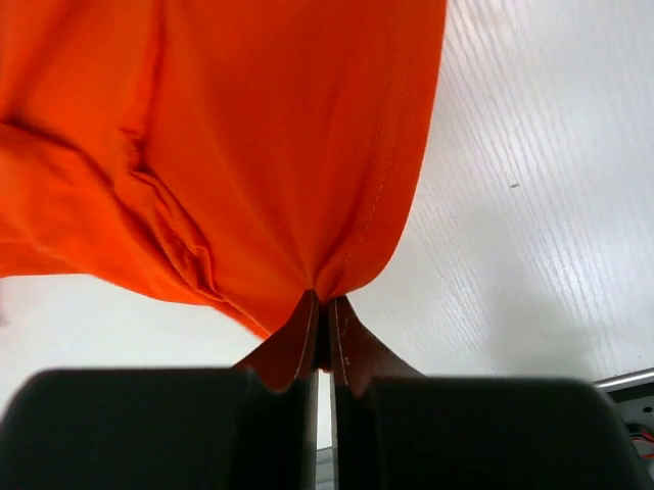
How far back from the lens is the spot at pixel (33, 33) in mm?
216 mm
Is the spot at pixel (506, 375) nearer the camera than the spot at pixel (36, 427) is?
nope
depth from camera for the spot at pixel (542, 100)
[mm]
204 mm
Of the spot at pixel (99, 218) and the spot at pixel (351, 50), is the latter farther from the camera?
nope
What's the camera's distance to the spot at pixel (309, 98) in mm?
208 mm
